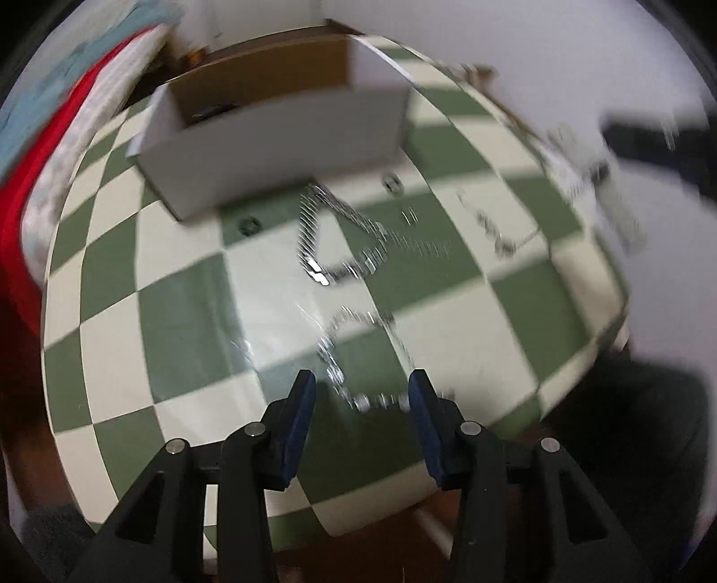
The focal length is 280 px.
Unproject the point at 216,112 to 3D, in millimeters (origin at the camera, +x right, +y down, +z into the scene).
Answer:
(-123, -163, 168)

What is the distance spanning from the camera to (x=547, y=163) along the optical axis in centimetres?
22.4

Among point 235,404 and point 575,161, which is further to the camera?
point 575,161

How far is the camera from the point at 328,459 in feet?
0.42

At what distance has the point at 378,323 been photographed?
0.15 metres

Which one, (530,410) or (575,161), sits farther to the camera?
(575,161)

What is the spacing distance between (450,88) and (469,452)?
37.7 centimetres

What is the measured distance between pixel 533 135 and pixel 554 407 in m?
0.89

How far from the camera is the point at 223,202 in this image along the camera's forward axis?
0.537 feet

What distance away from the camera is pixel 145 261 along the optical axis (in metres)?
0.15

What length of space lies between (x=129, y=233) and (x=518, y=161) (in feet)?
1.19

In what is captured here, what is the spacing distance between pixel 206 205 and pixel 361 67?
0.18 metres

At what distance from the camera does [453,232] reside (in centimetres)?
17.8

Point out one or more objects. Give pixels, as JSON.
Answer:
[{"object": "thin beaded silver chain", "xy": [353, 358]}]

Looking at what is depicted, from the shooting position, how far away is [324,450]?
0.13m

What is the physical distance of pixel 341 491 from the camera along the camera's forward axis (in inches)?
4.82

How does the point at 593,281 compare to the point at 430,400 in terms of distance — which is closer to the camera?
the point at 430,400

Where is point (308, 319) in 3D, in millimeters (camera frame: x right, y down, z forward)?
(-29, 8, 152)
